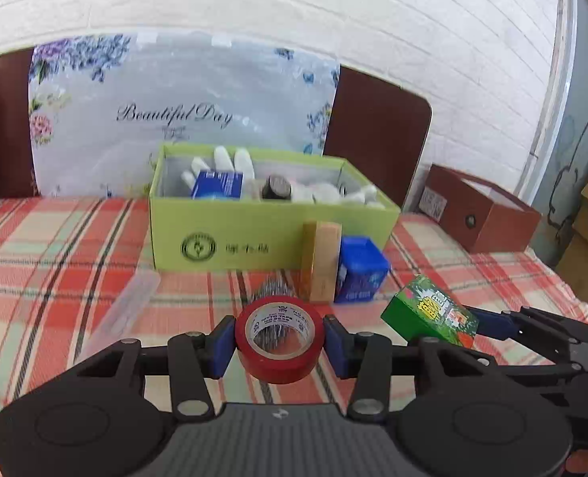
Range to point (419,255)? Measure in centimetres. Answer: 44.4 cm
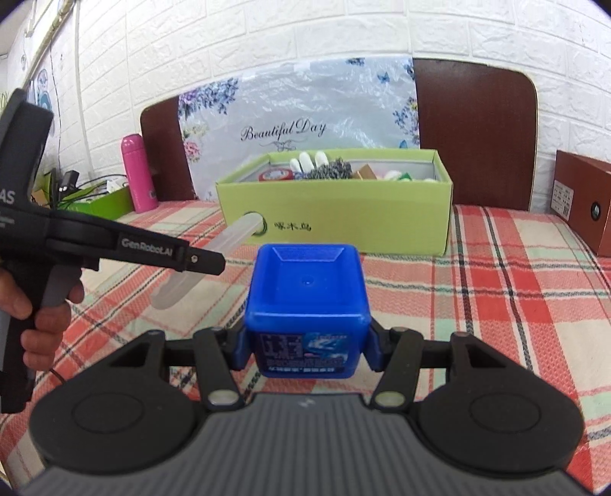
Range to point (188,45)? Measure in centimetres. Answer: 47.4 cm
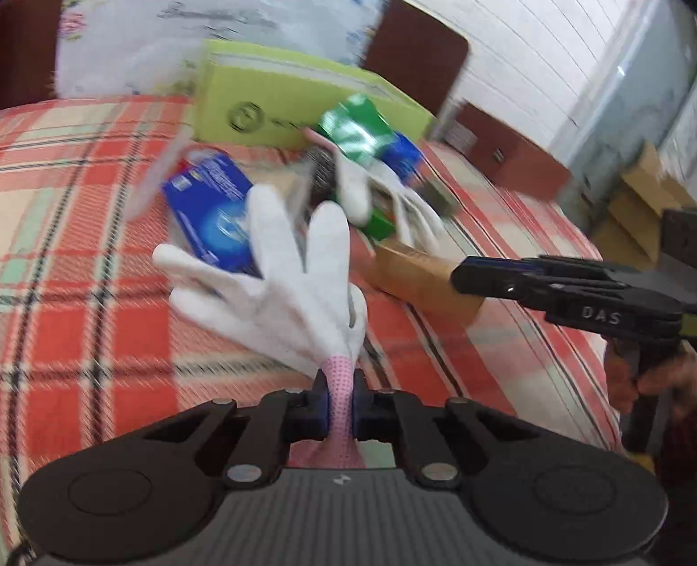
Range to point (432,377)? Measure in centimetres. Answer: 20.1 cm
